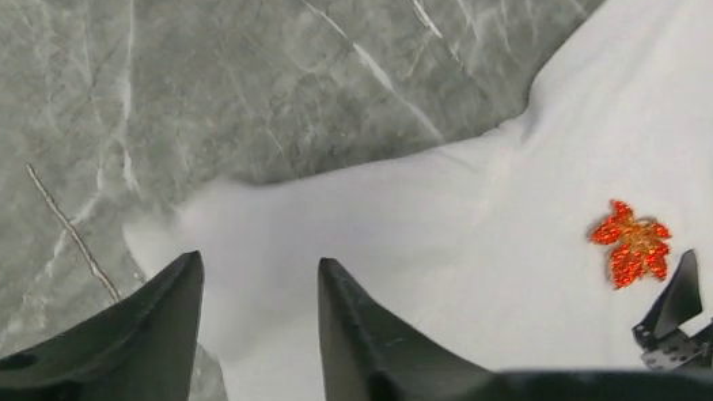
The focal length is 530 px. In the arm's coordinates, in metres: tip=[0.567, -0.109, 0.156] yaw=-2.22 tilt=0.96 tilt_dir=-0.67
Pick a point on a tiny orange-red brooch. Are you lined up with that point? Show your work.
Tiny orange-red brooch: at (640, 254)
Where the gripper would land if lowered vertically: (266, 256)
Gap right in the picture ≈ 0.202 m
Gap up in the picture ≈ 0.002 m
Picture right, in the arm's axes = (cos(yaw), sin(yaw)) = (cos(-2.22), sin(-2.22)) = (-0.605, -0.797)
Picture up, in the arm's axes = (-sin(yaw), cos(yaw)) = (0.797, -0.605)
Move = gap right × picture right + gap up × picture up = 0.202 × (-0.605, -0.797) + 0.002 × (0.797, -0.605) = (-0.121, -0.162) m
Target = tip + move = (0.567, -0.109) + (-0.121, -0.162) = (0.446, -0.271) m
Distance to move = √((-0.121)² + (-0.162)²) = 0.202 m
Lined up (within 0.02 m)? 0.202 ≥ 0.02, so no
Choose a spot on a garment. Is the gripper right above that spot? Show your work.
Garment: at (462, 235)
Where the gripper would land if lowered vertically: (266, 256)
Gap right in the picture ≈ 0.105 m
Gap up in the picture ≈ 0.012 m
Picture right, in the arm's axes = (cos(yaw), sin(yaw)) = (cos(-2.22), sin(-2.22)) = (-0.605, -0.797)
Picture up, in the arm's axes = (-sin(yaw), cos(yaw)) = (0.797, -0.605)
Move = gap right × picture right + gap up × picture up = 0.105 × (-0.605, -0.797) + 0.012 × (0.797, -0.605) = (-0.054, -0.091) m
Target = tip + move = (0.567, -0.109) + (-0.054, -0.091) = (0.513, -0.200) m
Distance to move = √((-0.054)² + (-0.091)²) = 0.106 m
Lined up (within 0.02 m)? 0.106 ≥ 0.02, so no
